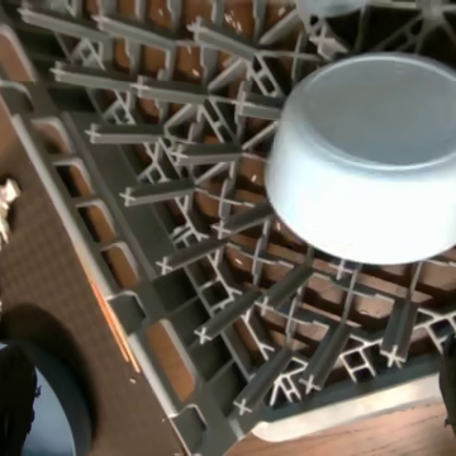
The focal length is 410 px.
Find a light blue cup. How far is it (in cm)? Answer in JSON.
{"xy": [383, 160], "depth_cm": 18.1}
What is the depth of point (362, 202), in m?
0.18
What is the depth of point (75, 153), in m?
0.34
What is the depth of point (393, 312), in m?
0.28
